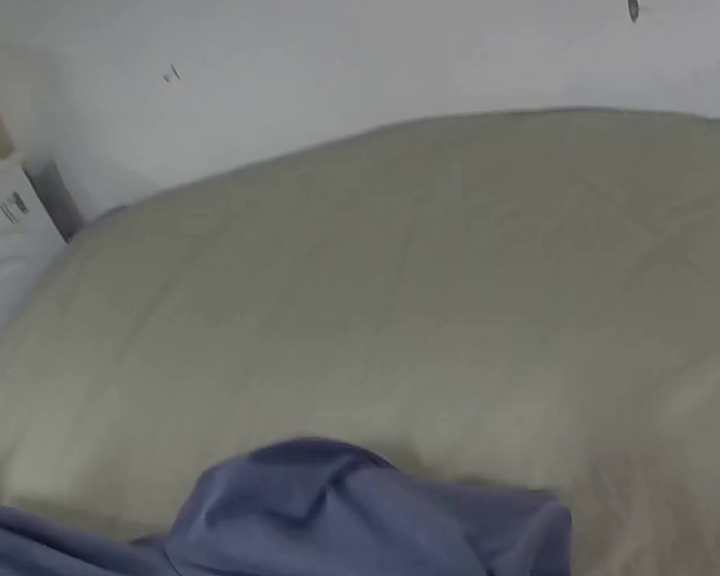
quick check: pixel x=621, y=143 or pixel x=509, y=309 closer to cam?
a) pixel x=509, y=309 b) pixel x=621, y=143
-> a
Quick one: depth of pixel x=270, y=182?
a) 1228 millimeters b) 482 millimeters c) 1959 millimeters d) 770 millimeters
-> d
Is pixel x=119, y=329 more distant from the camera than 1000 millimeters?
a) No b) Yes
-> a
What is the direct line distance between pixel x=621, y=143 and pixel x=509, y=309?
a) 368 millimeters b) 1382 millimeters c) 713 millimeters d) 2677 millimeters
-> a
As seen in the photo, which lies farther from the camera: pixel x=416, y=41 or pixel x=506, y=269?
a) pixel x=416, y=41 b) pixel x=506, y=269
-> a
